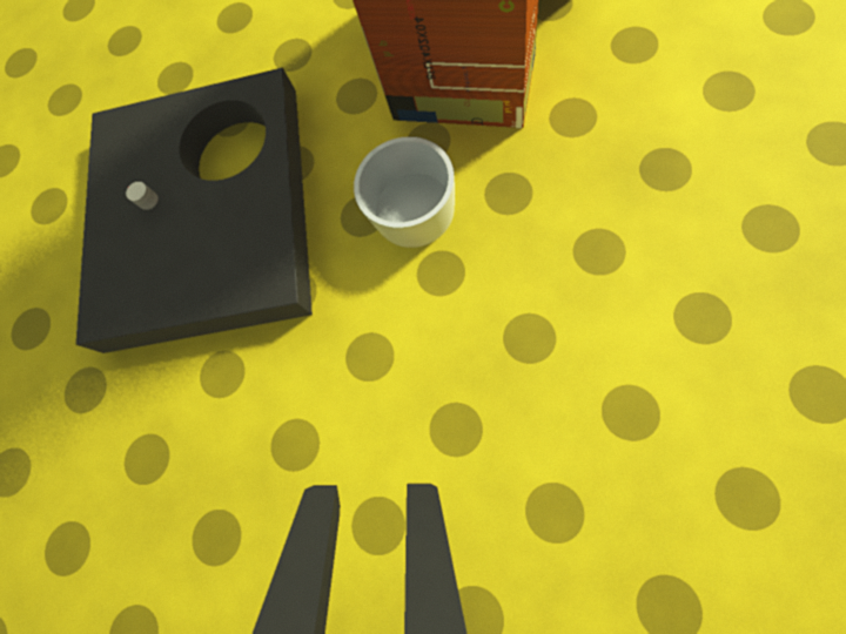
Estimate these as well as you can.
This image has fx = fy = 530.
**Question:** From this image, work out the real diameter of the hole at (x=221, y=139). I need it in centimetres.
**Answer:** 5.0 cm

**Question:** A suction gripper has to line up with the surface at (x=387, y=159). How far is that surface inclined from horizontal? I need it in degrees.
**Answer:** 85 degrees

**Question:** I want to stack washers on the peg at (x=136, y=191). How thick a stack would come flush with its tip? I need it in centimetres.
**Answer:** 1.0 cm

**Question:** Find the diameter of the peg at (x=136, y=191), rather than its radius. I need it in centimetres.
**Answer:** 1.1 cm

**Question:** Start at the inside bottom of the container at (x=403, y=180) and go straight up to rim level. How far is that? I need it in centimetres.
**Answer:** 2.5 cm

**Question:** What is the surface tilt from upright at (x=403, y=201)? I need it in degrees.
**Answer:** 90 degrees

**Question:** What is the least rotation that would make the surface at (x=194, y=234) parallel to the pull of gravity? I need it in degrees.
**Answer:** 90 degrees

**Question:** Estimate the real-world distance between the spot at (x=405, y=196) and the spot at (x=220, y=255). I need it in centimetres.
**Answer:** 9.9 cm

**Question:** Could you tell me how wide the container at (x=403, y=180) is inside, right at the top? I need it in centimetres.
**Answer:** 4.3 cm

